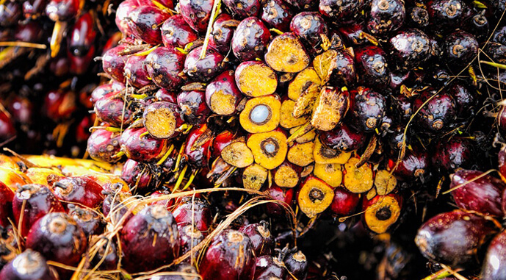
(1) width of the dark purple palm fruit located at (454, 237)?
Solution: 1.1 inches
(2) Work out how long the dark purple palm fruit located at (454, 237) is.
Solution: 1.6 inches
(3) In this picture, how far from the camera is the dark purple palm fruit located at (454, 237)?
Solution: 10.8 inches
